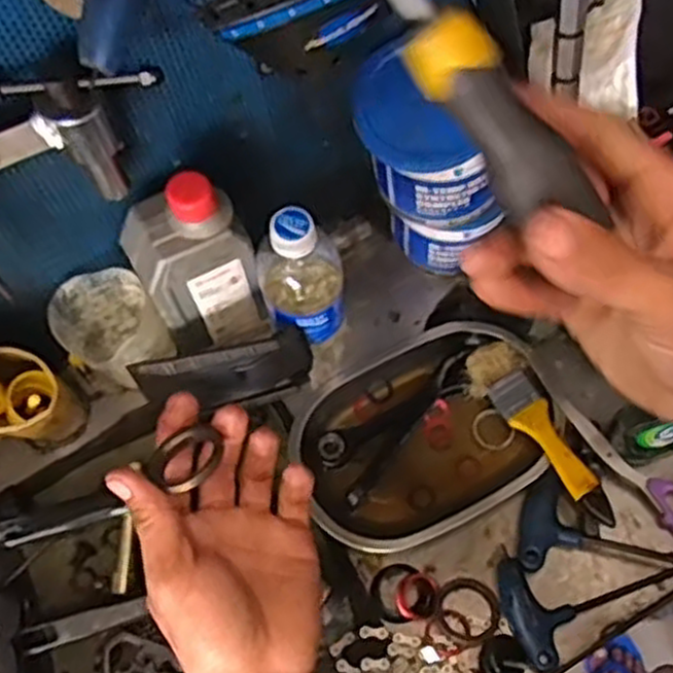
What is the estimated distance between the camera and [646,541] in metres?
0.598

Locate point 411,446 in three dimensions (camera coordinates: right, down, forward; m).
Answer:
(0.063, 0.092, 0.651)

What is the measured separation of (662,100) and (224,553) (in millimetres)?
578

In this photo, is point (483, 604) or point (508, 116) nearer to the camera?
point (508, 116)

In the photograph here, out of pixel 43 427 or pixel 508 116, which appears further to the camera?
pixel 43 427

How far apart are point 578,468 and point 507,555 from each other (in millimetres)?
88

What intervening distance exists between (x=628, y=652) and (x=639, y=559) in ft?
2.790

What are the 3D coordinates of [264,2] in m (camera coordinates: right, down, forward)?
(-0.035, -0.179, 0.466)

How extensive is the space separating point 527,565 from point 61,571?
358mm

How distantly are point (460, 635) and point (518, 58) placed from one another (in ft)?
1.397

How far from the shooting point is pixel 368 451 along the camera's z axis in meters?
0.646

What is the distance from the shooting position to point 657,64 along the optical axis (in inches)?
27.58

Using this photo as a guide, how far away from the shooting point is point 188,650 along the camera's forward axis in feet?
1.289

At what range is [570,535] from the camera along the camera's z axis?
1.925ft

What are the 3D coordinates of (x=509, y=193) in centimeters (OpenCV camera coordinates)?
(6.3, -5.0, 28.6)

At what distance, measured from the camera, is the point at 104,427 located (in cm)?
68.2

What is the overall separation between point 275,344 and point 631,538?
321mm

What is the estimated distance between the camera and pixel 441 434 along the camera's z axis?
649 millimetres

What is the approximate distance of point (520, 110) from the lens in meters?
0.274

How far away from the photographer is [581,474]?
22.96 inches
